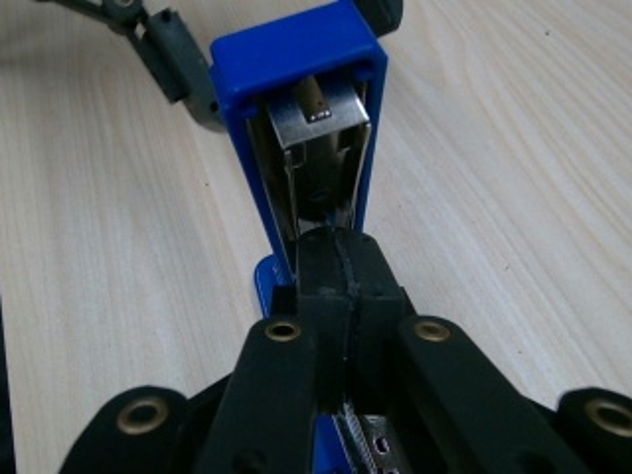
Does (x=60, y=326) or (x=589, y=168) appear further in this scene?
(x=589, y=168)

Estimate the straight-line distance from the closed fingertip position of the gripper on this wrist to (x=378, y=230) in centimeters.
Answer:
8.9

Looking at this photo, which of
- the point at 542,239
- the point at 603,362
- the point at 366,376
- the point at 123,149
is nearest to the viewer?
the point at 366,376

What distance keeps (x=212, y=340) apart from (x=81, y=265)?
0.239 ft

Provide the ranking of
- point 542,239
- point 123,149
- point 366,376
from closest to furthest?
point 366,376
point 542,239
point 123,149

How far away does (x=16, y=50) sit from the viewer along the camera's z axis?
9.82 inches

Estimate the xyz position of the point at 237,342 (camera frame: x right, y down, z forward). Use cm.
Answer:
(-3.3, 4.4, 17.8)

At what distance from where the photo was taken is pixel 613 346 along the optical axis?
0.573 ft

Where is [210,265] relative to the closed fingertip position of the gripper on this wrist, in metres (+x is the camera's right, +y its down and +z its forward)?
(-0.051, 0.006, 0.079)

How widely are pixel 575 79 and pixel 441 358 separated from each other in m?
0.225

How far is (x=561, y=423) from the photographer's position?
5.9 cm

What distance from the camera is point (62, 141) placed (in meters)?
0.221

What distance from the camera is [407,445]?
6.9 centimetres

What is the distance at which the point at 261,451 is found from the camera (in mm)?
49

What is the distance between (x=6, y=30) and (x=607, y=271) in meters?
0.354

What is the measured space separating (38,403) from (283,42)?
17.3cm

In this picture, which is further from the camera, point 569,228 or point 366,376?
point 569,228

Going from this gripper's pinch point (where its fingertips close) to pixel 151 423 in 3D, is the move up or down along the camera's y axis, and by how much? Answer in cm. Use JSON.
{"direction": "down", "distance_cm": 1.8}

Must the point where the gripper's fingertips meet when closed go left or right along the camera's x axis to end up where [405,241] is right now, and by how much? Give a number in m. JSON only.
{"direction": "right", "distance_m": 0.037}

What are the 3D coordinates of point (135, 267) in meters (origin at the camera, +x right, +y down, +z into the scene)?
(-0.083, 0.014, 0.192)

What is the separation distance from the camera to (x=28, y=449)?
16.2 cm

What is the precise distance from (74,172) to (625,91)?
0.285 meters

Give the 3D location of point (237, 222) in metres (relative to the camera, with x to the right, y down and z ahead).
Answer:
(-0.037, -0.007, 0.200)

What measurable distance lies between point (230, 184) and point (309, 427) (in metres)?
0.168

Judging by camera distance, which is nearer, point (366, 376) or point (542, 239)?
point (366, 376)

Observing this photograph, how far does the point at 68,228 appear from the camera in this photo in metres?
0.200

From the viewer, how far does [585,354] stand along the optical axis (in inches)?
6.83
